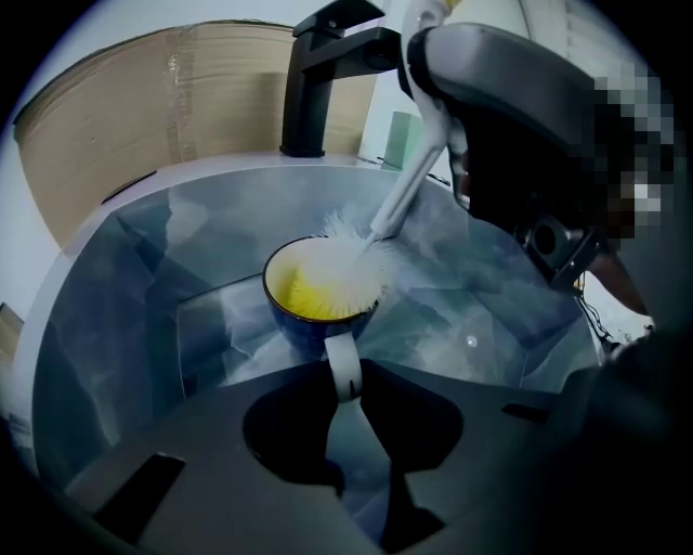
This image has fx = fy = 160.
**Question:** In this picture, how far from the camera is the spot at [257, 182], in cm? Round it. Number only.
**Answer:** 13

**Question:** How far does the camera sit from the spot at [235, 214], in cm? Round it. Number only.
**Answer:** 13

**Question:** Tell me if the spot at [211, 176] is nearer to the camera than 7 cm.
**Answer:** No

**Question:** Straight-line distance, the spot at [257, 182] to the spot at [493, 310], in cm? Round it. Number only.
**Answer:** 37

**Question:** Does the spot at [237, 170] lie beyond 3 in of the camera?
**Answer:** Yes

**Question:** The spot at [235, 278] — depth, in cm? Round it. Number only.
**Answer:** 18

